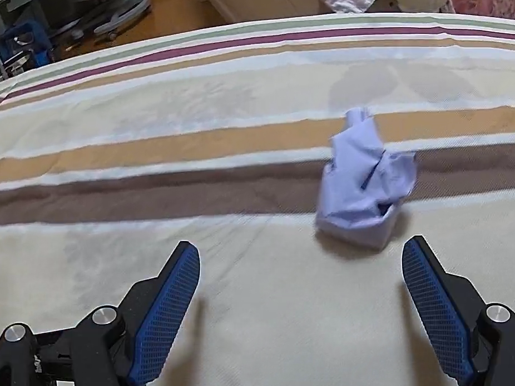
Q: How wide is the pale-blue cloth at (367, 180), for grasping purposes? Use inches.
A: 1.4 inches.
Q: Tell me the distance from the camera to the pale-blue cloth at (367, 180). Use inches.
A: 5.3 inches.
